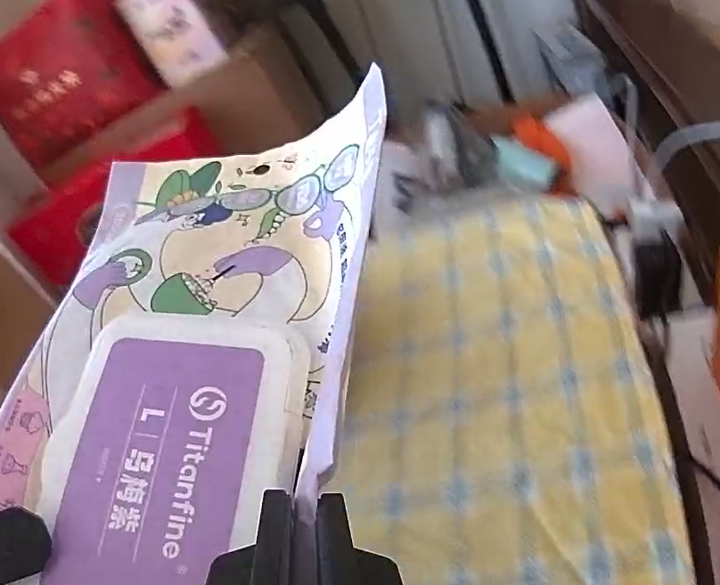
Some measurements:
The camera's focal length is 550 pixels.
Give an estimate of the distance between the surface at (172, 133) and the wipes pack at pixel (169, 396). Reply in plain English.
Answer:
That's roughly 0.552 metres.
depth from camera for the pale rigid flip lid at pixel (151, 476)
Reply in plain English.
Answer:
I'd estimate 0.123 metres.
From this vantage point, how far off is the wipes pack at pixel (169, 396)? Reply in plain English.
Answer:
Somewhere near 0.136 metres.
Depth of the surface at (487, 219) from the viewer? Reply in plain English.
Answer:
Close to 0.358 metres.
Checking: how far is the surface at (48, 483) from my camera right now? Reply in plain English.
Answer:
The camera is 0.122 metres from the surface at (48, 483).
